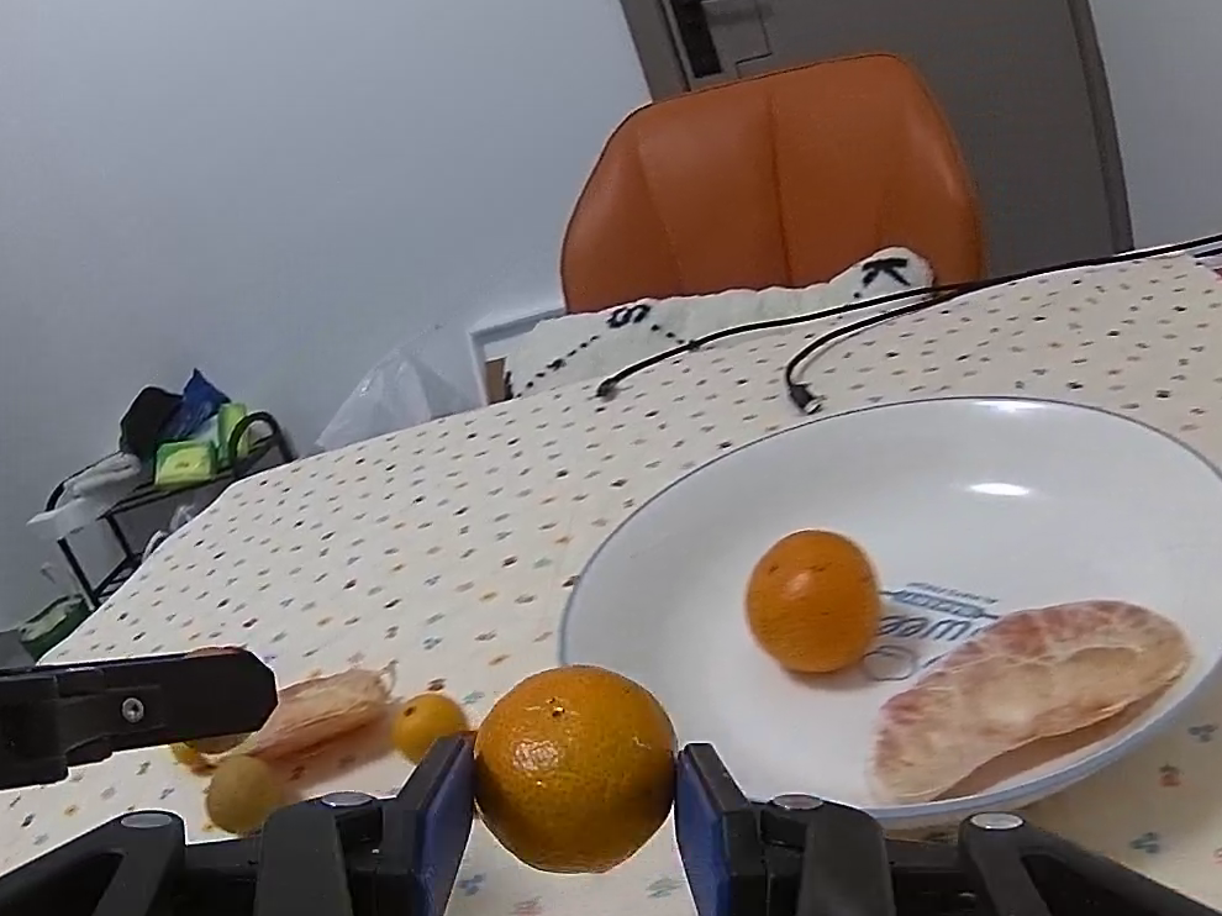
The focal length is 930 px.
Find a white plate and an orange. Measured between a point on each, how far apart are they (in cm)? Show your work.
White plate: pixel (981, 511), depth ~ 30.9 cm
Orange: pixel (577, 751), depth ~ 13.4 cm
Difference in the image plane ~ 15.0 cm
Depth difference = 30.9 - 13.4 = 17.5 cm
Distance = sqrt(difference in the image plane**2 + depth difference**2) = sqrt(15.0**2 + 17.5**2) = 23.0 cm
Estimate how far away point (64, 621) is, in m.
2.06
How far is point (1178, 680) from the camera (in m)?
0.19
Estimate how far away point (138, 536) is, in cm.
215.3
